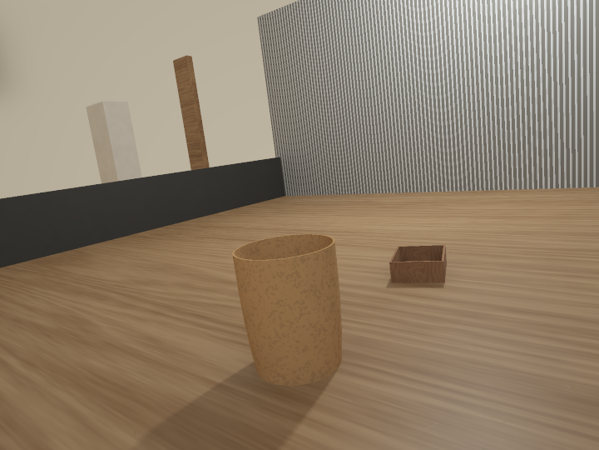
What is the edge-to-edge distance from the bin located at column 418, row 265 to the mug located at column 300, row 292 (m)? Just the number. 0.11
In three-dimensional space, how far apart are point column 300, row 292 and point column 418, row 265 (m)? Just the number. 0.21
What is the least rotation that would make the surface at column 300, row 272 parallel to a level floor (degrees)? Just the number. 90
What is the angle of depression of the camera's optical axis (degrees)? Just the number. 10
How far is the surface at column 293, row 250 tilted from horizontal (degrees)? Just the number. 90
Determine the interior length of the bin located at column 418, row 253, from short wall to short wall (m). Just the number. 0.06
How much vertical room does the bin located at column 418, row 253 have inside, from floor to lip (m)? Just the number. 0.02
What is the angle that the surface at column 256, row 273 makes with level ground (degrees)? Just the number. 90
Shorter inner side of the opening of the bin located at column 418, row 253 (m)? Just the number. 0.05
